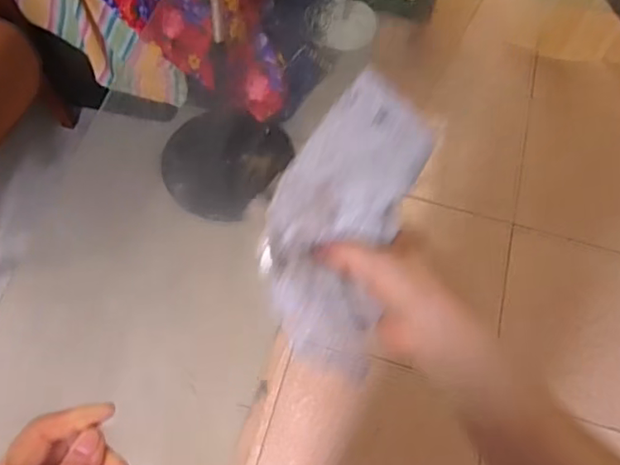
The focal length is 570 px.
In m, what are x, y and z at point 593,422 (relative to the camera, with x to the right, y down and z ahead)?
(0.689, 0.461, 1.392)

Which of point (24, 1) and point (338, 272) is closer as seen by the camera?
point (338, 272)

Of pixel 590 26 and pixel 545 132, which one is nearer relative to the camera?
pixel 545 132

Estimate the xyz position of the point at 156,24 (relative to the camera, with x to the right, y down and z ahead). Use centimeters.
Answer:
(-38.5, -52.3, 142.7)

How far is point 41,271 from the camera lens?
1.485 meters

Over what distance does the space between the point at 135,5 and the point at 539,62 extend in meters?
1.360

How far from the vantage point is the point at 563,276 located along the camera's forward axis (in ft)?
4.977

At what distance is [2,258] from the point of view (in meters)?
1.430

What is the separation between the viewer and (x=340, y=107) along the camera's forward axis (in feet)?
1.379

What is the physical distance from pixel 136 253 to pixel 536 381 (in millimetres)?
1122

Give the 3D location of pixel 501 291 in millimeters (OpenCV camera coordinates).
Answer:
(522, 162, 1563)

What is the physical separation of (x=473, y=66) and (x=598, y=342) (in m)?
1.117

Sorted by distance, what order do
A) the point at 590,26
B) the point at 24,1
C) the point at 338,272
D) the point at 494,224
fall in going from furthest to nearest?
1. the point at 590,26
2. the point at 494,224
3. the point at 24,1
4. the point at 338,272

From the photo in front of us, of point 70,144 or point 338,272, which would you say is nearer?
point 338,272

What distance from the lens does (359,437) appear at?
4.202 ft

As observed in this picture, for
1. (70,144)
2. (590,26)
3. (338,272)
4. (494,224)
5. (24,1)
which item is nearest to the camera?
(338,272)

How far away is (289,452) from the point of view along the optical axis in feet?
4.150

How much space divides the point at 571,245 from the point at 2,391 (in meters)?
1.519

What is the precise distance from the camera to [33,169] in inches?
56.70

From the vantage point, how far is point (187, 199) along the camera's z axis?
1615mm

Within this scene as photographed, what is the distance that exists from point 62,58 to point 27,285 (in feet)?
1.908

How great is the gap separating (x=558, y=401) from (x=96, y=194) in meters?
1.309

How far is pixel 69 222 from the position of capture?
1508 mm
